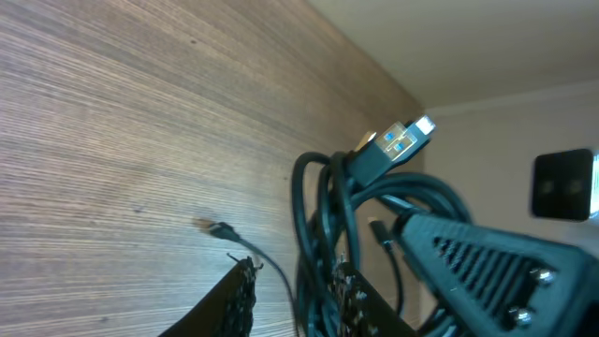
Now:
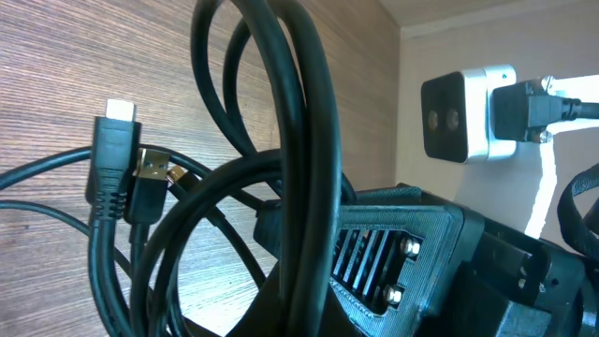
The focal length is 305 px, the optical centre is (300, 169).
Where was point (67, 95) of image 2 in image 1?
[174, 157]
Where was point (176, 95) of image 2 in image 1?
[240, 160]
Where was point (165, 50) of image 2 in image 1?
[236, 128]
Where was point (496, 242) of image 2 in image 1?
moved
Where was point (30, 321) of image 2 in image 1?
[126, 317]
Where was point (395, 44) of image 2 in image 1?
hidden
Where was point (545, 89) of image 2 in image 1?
moved
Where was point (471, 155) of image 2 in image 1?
moved
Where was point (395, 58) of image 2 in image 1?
hidden
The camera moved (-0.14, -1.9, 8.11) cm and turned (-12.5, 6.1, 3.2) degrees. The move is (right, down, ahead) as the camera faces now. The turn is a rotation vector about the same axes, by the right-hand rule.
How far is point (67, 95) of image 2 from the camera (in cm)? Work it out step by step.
Match in image 1: (174, 157)
Lens distortion: small
Without the rotation = (174, 157) rotated by (12.5, -6.1, -3.2) degrees = (127, 95)
Parallax in x = 127 - 67 = 60 px
Pixels from centre = 127 - 300 = -173 px
Depth = (focal length × move right - pixels from centre × move ahead) / parallax = (305 × (-0.14) - (-173) × 8.11) / 60 = (-42.7 - (-1403.03)) / 60 = 1360.33 / 60 = 22.7 cm
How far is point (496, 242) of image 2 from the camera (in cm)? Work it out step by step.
Match in image 1: it moved, so can't triangulate
Estimated depth ≈ 11.2 cm
